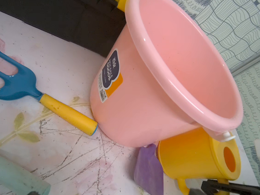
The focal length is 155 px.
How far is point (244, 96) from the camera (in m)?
0.734
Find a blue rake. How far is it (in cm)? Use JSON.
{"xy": [11, 84], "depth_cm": 24.2}
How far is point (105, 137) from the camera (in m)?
0.298
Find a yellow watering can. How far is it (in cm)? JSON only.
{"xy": [197, 158], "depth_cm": 27.0}
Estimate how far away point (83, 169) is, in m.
0.251
